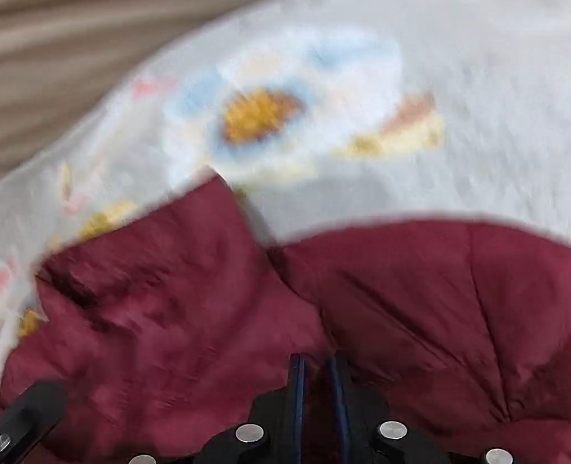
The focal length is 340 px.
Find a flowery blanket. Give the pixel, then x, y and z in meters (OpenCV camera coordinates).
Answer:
[532,100], at (0.123, -0.073, 0.134)

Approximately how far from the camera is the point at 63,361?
0.180m

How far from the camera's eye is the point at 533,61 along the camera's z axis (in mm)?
141

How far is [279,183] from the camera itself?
181 millimetres

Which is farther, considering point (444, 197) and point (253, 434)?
point (444, 197)

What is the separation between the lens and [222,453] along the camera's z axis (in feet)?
0.209

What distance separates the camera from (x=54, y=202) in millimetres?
375

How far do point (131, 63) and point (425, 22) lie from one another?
30.4 centimetres

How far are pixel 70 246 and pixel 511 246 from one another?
0.251 m

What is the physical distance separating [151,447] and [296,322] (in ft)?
0.311

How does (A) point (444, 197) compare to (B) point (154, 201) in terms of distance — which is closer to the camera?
(A) point (444, 197)

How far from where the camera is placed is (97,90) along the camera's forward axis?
0.347m

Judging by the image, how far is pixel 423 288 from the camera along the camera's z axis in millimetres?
124

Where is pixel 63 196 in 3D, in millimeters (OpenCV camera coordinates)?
(-279, -53, 369)

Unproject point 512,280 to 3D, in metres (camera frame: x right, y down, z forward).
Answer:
(0.085, 0.016, 0.109)

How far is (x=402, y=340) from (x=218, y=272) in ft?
0.280

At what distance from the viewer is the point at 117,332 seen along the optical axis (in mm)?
168
